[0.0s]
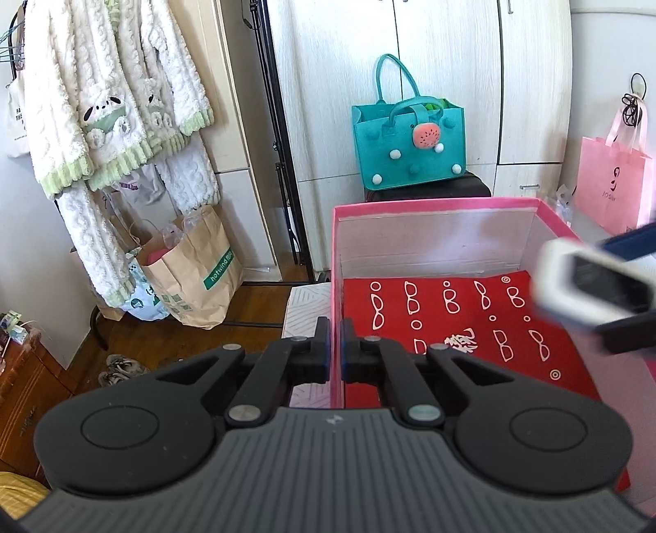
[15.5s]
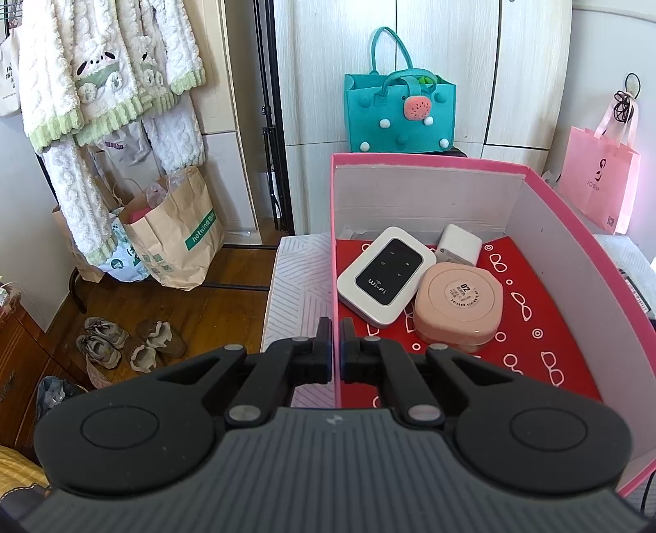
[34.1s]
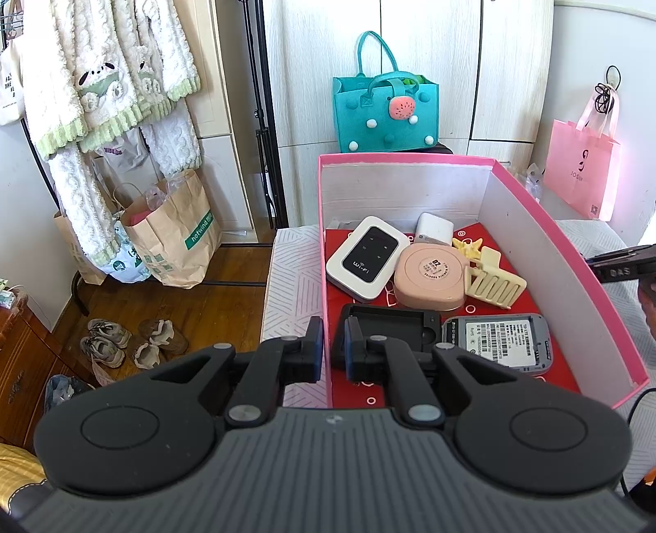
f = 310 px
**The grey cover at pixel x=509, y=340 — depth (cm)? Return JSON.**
{"result_cm": 21.7}

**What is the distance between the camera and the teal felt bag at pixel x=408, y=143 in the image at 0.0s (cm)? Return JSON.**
{"result_cm": 71.3}

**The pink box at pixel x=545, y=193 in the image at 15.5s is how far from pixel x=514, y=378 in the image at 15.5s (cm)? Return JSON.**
{"result_cm": 24.4}

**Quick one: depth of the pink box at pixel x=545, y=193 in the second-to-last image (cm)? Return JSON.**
{"result_cm": 23.4}

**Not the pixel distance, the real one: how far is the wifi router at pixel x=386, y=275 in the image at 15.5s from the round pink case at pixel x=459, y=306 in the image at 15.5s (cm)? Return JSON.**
{"result_cm": 6.9}

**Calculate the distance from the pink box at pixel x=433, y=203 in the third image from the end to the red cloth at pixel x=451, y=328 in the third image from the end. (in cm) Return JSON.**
{"result_cm": 10.7}

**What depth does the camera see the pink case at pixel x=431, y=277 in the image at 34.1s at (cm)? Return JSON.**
{"result_cm": 27.2}

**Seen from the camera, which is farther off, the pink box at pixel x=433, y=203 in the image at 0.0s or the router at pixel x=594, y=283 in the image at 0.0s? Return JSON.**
{"result": "pink box"}

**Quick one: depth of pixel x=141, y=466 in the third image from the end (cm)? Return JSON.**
{"result_cm": 3.8}

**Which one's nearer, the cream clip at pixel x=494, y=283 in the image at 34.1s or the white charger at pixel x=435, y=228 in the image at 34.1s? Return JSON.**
{"result": "cream clip"}

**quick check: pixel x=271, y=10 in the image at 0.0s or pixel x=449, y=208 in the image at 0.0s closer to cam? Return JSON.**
{"result": "pixel x=449, y=208 in the image at 0.0s"}

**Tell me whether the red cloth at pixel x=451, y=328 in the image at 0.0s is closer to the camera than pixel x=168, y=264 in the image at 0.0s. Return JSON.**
{"result": true}

